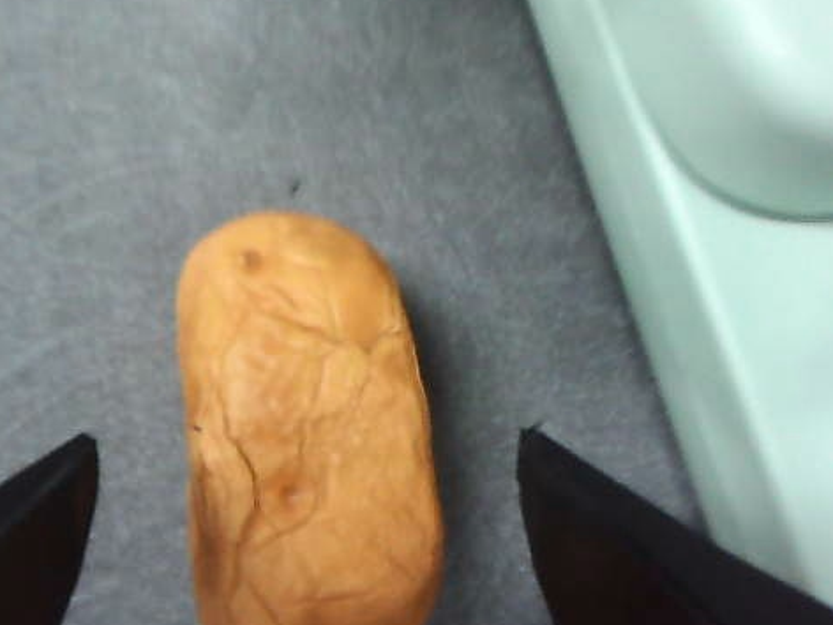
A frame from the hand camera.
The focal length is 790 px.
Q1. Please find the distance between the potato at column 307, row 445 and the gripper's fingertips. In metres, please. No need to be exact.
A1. 0.02 m.

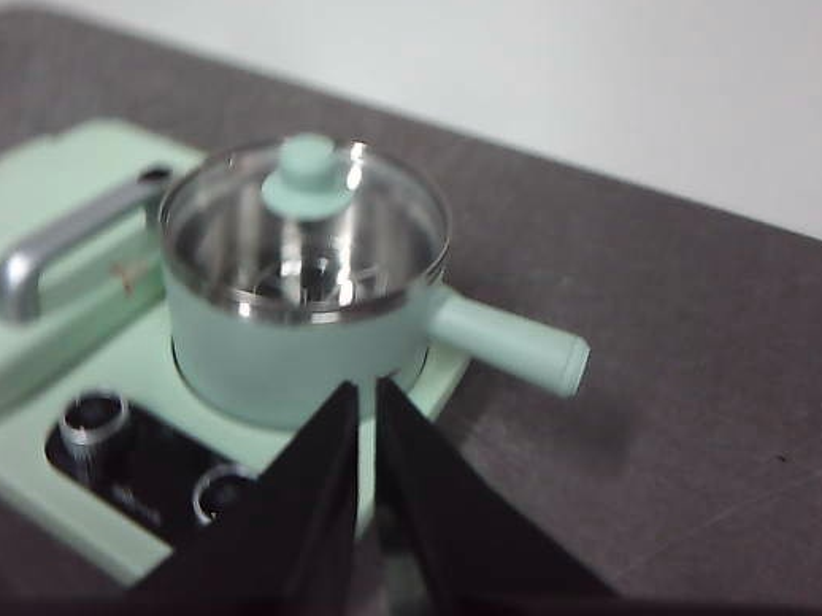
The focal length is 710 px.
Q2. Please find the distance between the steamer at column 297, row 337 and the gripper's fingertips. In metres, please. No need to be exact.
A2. 0.22 m.

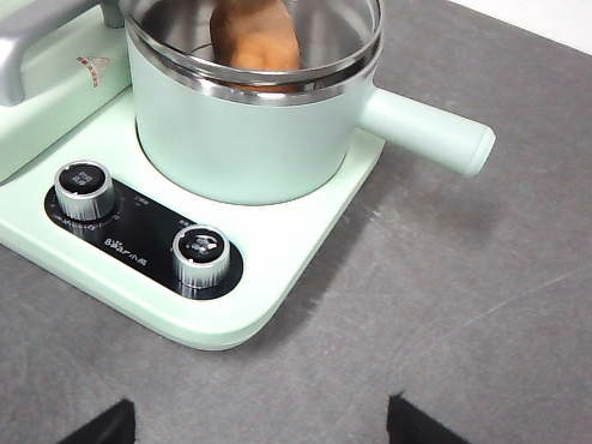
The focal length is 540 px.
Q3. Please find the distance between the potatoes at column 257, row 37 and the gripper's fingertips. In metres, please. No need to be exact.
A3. 0.27 m.

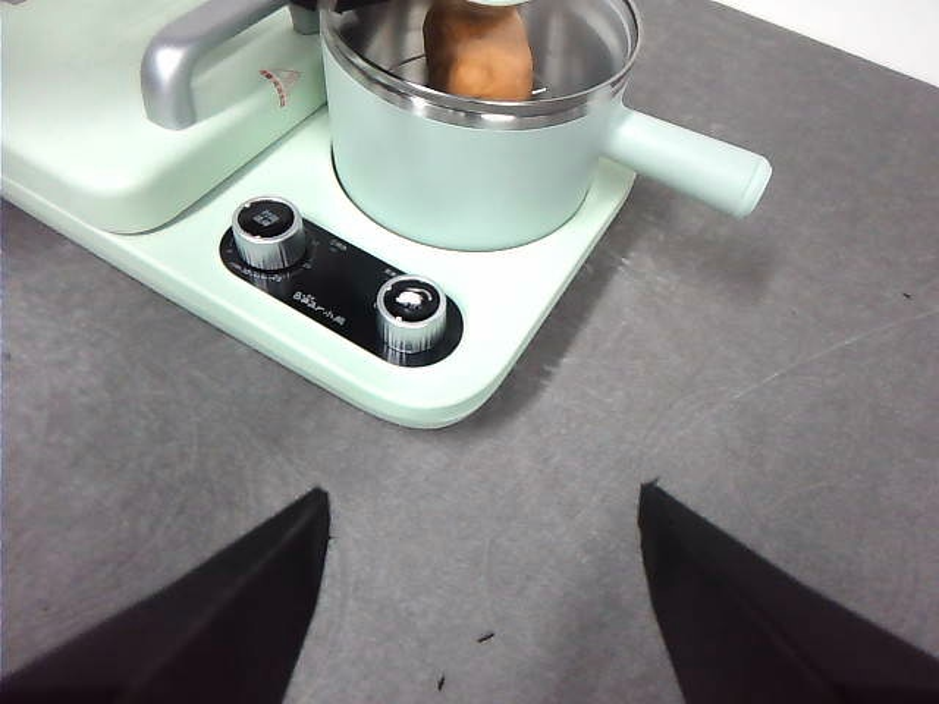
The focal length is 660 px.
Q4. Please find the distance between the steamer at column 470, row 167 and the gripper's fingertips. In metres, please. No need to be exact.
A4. 0.22 m.

